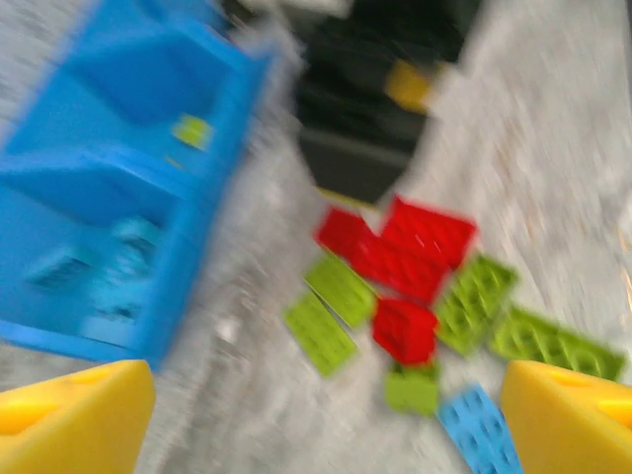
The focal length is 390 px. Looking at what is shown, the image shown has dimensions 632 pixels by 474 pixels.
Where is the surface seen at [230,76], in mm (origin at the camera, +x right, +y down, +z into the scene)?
(-93, -166, 398)

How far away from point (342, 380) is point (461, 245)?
0.416 ft

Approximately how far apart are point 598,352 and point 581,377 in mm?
169

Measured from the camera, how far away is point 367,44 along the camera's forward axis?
0.152m

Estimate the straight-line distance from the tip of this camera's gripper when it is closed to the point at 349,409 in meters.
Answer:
0.193

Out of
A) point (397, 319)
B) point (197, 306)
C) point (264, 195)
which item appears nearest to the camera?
point (397, 319)

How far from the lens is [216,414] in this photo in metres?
0.300

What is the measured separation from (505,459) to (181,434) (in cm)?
23.4

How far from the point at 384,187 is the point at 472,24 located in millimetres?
81

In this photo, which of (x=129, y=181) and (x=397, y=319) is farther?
(x=129, y=181)

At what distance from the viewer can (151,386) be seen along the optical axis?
0.095 meters

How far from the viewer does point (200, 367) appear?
0.324 m

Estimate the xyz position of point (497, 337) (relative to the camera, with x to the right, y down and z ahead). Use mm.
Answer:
(107, 60, 233)

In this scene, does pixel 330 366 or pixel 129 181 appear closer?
pixel 330 366

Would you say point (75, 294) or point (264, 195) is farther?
point (75, 294)

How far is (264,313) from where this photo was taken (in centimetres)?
32.4

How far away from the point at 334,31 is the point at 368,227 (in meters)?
0.166

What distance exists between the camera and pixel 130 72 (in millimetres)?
431

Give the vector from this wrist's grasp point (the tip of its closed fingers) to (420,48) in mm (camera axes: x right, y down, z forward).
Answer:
(37, -108, 57)

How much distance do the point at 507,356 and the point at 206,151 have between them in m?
0.291

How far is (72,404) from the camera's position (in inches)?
2.69

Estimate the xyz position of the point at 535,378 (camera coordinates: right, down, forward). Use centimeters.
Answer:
(4.4, 2.9, 7.9)

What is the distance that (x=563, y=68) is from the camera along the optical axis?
32.0 centimetres

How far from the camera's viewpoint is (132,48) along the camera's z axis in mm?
397

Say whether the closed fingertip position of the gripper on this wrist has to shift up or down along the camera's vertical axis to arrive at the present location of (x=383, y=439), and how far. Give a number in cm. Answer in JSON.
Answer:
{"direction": "down", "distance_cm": 9.6}

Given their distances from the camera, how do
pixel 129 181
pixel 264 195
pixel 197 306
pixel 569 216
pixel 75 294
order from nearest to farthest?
pixel 569 216
pixel 129 181
pixel 197 306
pixel 264 195
pixel 75 294

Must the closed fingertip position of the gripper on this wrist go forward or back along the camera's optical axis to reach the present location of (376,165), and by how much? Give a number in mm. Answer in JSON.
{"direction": "forward", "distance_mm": 76}
